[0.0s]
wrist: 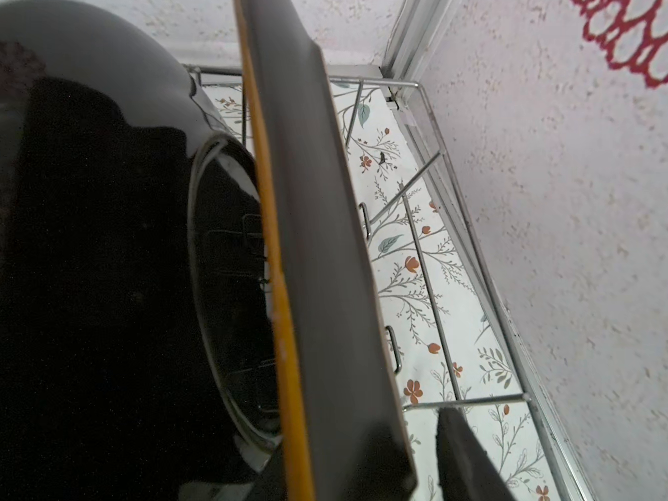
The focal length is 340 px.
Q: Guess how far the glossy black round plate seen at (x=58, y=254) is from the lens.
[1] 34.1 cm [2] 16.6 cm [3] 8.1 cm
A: 3
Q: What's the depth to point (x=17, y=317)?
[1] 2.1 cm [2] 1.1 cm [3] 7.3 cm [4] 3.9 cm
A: 3
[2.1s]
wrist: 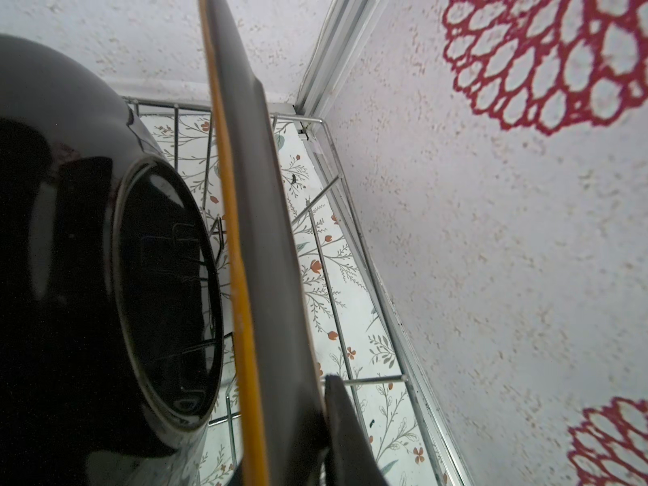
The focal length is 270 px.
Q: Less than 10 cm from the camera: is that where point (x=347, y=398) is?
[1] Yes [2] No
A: 1
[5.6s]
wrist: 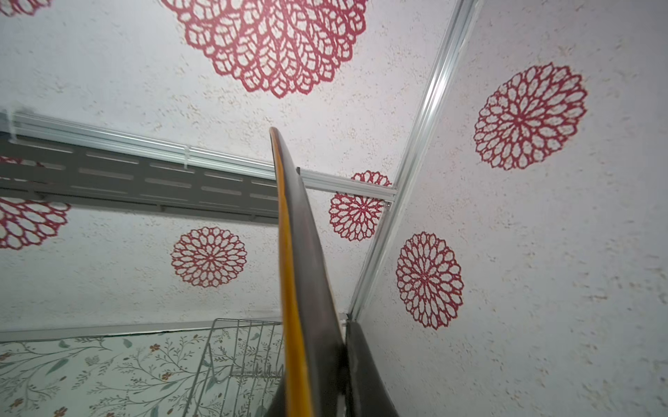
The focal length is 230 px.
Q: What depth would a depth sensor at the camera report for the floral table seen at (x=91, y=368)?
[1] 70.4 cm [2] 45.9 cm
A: 2
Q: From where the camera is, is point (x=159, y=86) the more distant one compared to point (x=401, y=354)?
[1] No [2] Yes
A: 1
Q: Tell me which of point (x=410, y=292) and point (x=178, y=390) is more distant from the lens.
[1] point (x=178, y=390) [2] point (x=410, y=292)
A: 2
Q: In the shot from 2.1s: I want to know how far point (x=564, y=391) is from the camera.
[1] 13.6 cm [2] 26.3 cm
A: 2
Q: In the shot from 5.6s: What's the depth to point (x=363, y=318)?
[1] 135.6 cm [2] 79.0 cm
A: 2
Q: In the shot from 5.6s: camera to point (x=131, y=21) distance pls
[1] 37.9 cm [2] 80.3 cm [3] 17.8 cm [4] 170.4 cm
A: 1
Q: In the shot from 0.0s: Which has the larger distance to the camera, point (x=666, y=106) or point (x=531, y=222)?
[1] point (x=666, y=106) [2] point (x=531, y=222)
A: 2
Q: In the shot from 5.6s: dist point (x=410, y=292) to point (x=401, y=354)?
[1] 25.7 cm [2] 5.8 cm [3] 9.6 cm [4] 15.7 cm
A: 4
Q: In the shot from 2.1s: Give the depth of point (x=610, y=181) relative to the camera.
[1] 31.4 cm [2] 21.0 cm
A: 2
